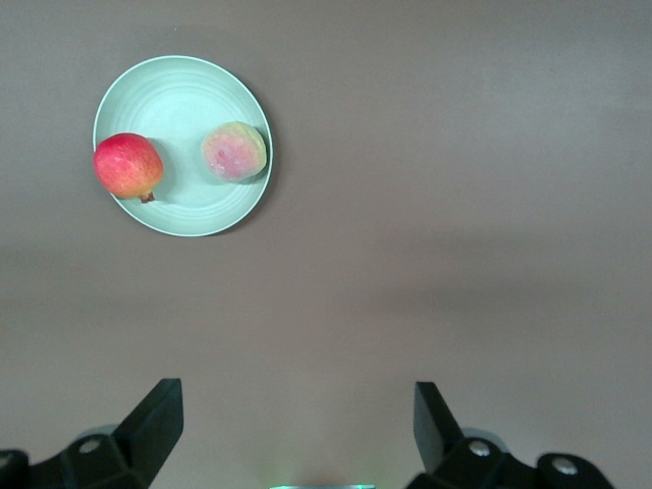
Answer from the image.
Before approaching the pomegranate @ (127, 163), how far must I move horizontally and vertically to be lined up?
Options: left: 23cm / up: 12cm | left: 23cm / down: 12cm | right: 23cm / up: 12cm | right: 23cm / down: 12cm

left: 23cm / up: 12cm

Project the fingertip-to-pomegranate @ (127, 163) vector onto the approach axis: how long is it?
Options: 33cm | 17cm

33cm

